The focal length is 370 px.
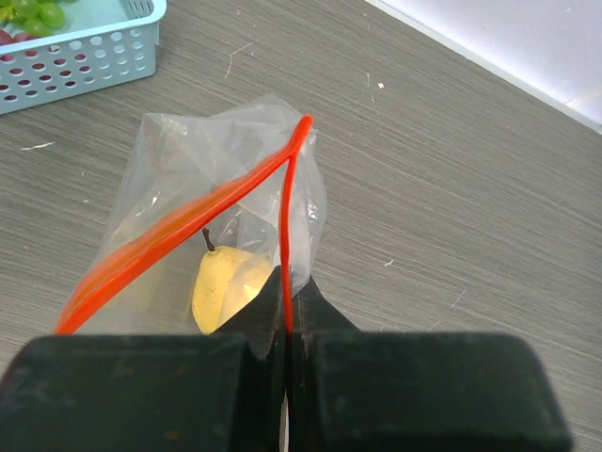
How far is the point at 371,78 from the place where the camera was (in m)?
0.43

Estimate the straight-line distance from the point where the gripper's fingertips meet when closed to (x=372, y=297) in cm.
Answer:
24.3

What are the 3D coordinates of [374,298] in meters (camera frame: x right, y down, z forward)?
(0.080, 0.068, 0.374)

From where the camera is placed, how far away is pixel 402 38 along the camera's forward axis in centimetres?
46.0

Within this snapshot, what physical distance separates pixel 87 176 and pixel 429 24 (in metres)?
0.46

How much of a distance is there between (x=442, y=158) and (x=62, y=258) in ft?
1.33

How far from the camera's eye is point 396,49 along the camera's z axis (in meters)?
0.45

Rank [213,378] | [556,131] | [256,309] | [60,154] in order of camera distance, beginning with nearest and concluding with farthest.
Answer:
1. [213,378]
2. [256,309]
3. [60,154]
4. [556,131]

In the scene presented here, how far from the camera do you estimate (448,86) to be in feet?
1.53

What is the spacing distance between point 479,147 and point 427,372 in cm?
49.3

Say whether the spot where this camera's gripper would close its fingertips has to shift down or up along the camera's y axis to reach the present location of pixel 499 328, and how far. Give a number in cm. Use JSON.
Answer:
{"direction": "down", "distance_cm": 9.2}

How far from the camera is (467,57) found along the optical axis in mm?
489

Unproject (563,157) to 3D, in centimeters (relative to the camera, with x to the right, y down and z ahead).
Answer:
(36.9, -10.0, 50.3)

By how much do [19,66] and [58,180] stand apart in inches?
3.50

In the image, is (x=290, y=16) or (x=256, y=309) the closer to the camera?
(x=256, y=309)

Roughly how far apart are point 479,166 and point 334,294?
0.25 m

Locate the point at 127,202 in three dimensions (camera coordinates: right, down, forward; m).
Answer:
(-0.148, -0.024, 0.324)

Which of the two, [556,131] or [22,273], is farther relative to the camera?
[556,131]

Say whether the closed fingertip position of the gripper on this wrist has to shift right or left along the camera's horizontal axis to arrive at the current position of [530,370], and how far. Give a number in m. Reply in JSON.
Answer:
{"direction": "right", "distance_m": 0.023}

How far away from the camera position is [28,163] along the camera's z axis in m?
0.31

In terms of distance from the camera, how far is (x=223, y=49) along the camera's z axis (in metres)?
0.38

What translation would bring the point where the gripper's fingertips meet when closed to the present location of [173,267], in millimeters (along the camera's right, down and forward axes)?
(-105, 15, 173)

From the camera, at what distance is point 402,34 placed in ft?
1.51

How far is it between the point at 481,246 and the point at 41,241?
442mm

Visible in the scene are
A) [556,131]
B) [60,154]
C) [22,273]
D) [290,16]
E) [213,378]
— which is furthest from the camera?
[556,131]

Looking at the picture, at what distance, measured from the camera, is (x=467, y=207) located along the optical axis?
0.43 meters

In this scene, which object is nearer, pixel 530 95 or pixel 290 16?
pixel 290 16
